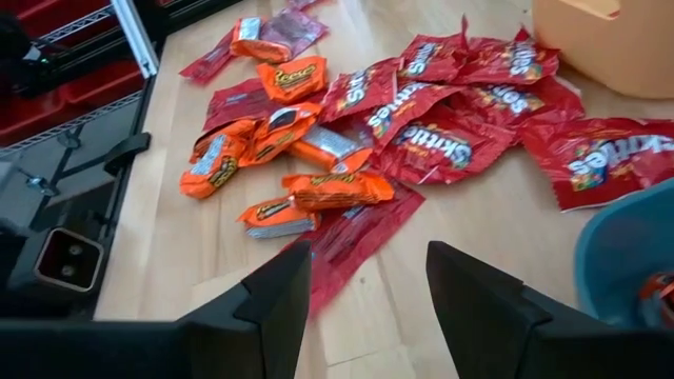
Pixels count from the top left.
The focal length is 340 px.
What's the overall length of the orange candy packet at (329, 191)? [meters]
0.070 m
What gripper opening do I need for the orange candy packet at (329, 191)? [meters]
0.023 m
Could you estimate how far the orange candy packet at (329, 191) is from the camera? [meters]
0.228 m
